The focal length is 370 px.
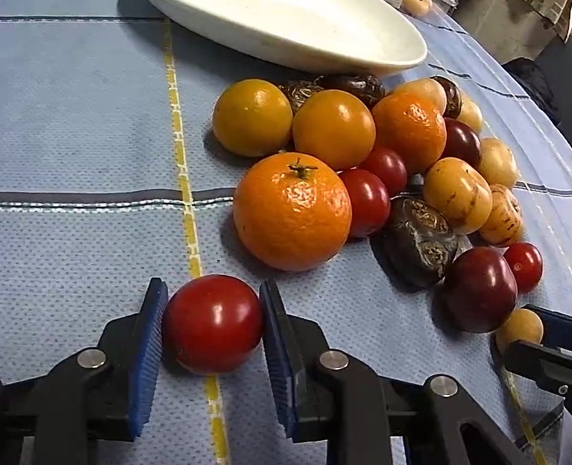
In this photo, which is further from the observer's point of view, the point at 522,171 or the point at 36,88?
the point at 522,171

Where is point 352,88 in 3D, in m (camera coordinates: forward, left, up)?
(0.201, -0.041, 0.081)

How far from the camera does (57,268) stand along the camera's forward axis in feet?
0.381

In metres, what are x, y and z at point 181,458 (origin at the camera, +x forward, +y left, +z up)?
(0.100, 0.030, -0.074)

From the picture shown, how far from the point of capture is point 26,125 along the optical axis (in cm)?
14.2

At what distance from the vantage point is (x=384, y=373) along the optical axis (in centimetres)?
14.4

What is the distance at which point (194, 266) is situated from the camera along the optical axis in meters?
0.140

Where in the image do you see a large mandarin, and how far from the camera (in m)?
(292, 211), 0.128 m

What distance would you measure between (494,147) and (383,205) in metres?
0.128

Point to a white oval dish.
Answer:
[273,5]

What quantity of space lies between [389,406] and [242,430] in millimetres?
58

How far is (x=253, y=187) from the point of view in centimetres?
13.1

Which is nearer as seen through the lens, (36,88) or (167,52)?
(36,88)

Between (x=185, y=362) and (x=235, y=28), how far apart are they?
168mm

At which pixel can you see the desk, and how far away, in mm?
[2,123], 136 mm

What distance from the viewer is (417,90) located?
0.708ft

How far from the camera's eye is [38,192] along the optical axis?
128 millimetres

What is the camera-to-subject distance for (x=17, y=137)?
0.136m

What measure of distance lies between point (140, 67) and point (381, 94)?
0.482 feet

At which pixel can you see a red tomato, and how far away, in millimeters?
(213, 323), 101 millimeters

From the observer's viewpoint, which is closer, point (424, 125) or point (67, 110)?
point (67, 110)
